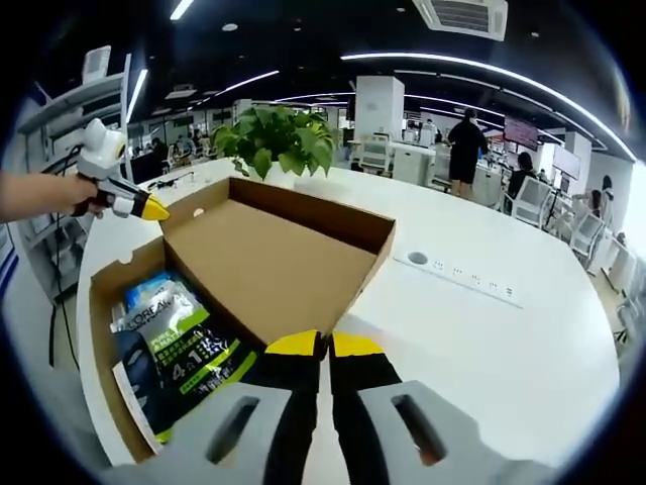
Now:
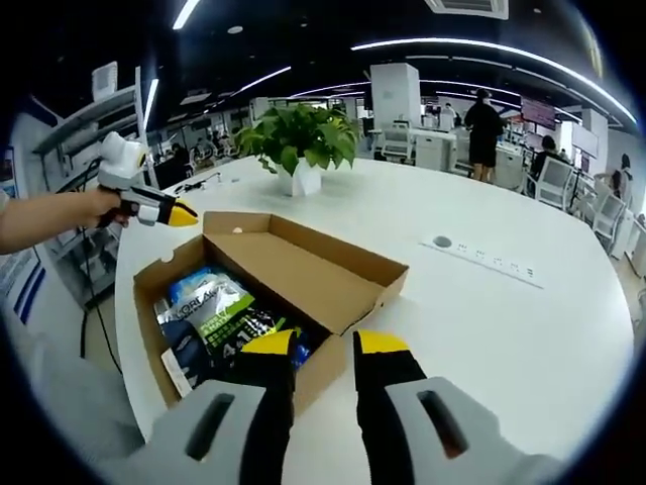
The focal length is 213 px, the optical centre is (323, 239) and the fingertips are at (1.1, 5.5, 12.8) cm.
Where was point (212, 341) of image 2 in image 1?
[162, 358]
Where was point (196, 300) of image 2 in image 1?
[149, 310]
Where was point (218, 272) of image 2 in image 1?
[176, 279]
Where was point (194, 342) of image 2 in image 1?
[144, 357]
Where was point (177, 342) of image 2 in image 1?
[128, 355]
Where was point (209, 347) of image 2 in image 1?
[159, 365]
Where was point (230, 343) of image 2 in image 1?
[180, 364]
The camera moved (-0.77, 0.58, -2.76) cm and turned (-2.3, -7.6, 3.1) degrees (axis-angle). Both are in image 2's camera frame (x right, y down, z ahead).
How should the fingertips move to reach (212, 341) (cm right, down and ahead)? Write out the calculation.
Same point in image 1: (162, 358)
Lens distortion: too large to triangulate
Estimated depth ≈ 17.5 cm
Right of the camera ≈ -11.1 cm
Down from the camera ≈ 10.2 cm
Offset = (right, down, depth) − fingertips = (-11.1, 10.2, 17.5) − (1.1, 5.5, 12.8) = (-12.2, 4.7, 4.7) cm
Between the fingers? no
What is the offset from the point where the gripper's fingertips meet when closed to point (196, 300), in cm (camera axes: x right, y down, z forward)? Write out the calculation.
Same point in image 1: (149, 310)
Lens distortion: too large to triangulate
Estimated depth ≈ 23.0 cm
Right of the camera ≈ -16.3 cm
Down from the camera ≈ 7.9 cm
Offset = (right, down, depth) − fingertips = (-16.3, 7.9, 23.0) − (1.1, 5.5, 12.8) = (-17.4, 2.4, 10.2) cm
Between the fingers? no
